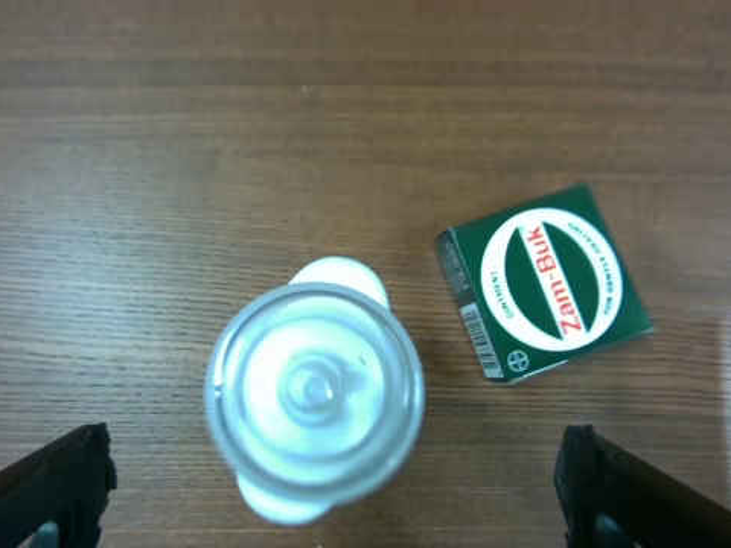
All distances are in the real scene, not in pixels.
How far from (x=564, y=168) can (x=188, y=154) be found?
0.173 meters

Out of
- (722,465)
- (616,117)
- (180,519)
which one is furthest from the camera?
(616,117)

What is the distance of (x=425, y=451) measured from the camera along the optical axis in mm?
202

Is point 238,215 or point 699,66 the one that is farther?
point 699,66

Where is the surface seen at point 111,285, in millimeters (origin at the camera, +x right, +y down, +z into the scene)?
(-108, 5, 204)

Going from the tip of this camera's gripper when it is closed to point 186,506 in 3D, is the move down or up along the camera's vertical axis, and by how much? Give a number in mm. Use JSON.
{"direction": "down", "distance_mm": 57}

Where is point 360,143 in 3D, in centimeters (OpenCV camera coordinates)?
(-0.3, -6.0, 22.7)

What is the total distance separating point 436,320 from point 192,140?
135mm

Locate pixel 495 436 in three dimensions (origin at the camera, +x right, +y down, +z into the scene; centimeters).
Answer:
(5.3, 6.7, 20.5)

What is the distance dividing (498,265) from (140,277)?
5.81 inches

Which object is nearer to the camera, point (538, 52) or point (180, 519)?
point (180, 519)

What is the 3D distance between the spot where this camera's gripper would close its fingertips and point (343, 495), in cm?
1.5

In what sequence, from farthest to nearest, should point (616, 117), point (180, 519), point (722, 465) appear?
1. point (616, 117)
2. point (722, 465)
3. point (180, 519)

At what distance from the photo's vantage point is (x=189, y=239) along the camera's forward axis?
0.692 ft

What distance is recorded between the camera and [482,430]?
0.205 metres

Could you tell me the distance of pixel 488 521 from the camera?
19.8 cm

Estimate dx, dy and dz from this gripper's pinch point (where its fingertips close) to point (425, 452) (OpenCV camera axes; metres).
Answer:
(0.031, 0.039, 0.107)

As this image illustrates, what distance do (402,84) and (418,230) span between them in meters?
0.073

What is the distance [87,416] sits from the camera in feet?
0.629

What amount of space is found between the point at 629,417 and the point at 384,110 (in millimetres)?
172

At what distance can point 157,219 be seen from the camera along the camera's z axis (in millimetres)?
211

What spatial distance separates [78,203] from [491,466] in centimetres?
20.8

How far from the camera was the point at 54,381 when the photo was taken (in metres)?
0.193

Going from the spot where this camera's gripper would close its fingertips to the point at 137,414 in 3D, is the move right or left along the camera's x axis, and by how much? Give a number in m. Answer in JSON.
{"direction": "left", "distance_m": 0.086}

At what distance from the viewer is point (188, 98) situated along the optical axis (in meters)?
0.225

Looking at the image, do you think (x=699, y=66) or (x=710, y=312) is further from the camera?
(x=699, y=66)

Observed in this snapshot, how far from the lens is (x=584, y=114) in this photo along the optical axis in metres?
0.241
